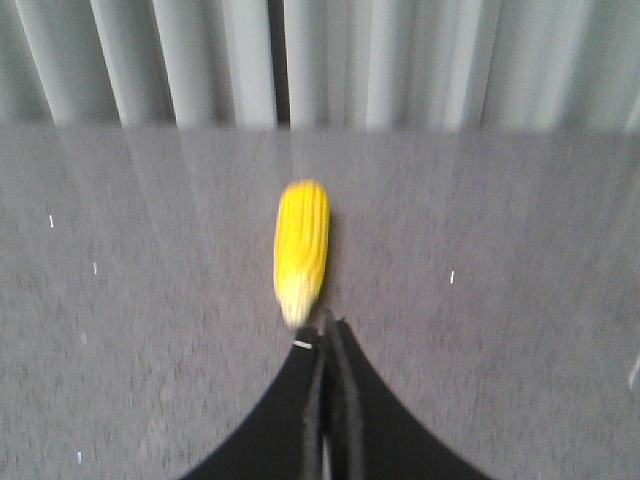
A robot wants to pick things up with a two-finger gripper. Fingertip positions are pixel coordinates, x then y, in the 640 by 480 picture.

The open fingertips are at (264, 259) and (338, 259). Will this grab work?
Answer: Yes

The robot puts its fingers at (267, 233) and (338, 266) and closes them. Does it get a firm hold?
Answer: Yes

